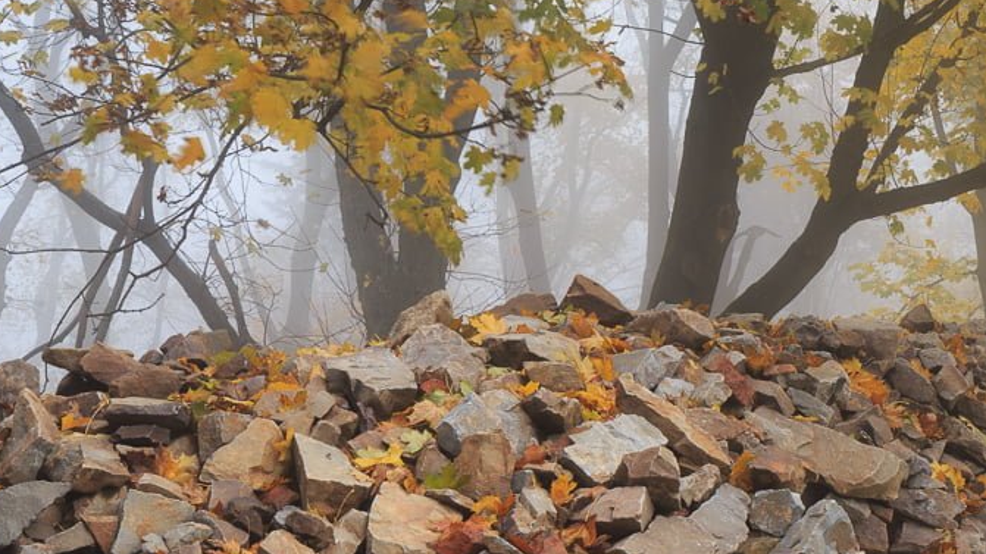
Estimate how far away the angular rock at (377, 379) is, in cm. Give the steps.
Endpoints: (326, 382), (418, 382)
Physical size ≈ 35.2 cm
Size in the image = 418 − 326 = 92 px
Focal length ≈ 1240 px
Depth = focal length × physical size ÷ size in the image = 1240 × 35.2 ÷ 92 = 474.4 cm
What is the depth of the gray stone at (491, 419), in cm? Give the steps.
Endpoints: (435, 429), (534, 429)
Physical size ≈ 35.7 cm
Size in the image = 534 − 435 = 99 px
Depth = focal length × physical size ÷ size in the image = 1240 × 35.7 ÷ 99 = 447.2 cm
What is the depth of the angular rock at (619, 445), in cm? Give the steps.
Endpoints: (565, 466), (675, 460)
Physical size ≈ 39.8 cm
Size in the image = √((675 − 565)² + (466 − 460)²) = 110 px
Depth = focal length × physical size ÷ size in the image = 1240 × 39.8 ÷ 110 = 448.7 cm
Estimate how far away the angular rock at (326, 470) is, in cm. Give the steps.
Endpoints: (331, 445), (331, 517)
Physical size ≈ 23.6 cm
Size in the image = 517 − 445 = 72 px
Depth = focal length × physical size ÷ size in the image = 1240 × 23.6 ÷ 72 = 406.4 cm
